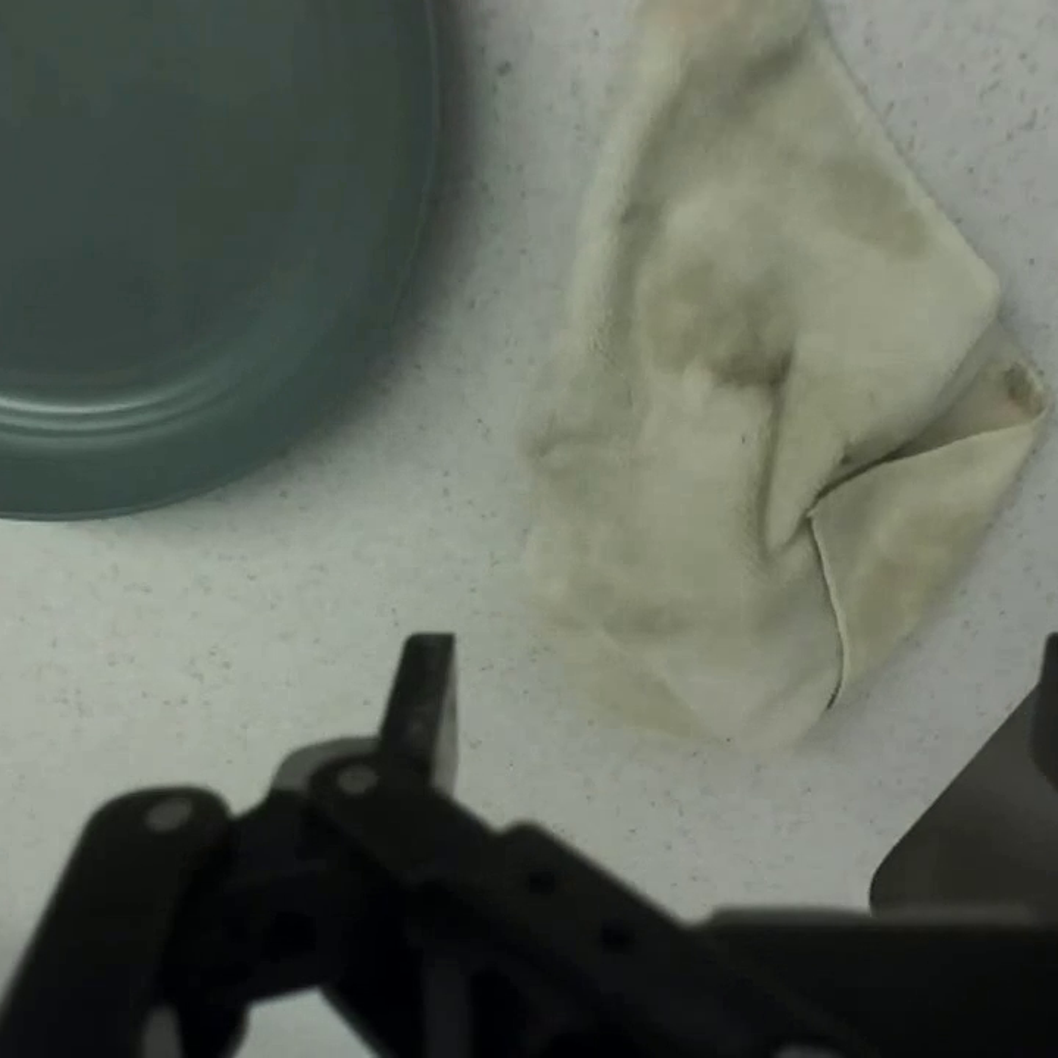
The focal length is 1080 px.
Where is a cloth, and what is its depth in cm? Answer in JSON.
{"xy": [735, 397], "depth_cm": 29.7}
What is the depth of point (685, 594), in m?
0.32
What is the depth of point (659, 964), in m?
0.08
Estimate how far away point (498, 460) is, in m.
0.34
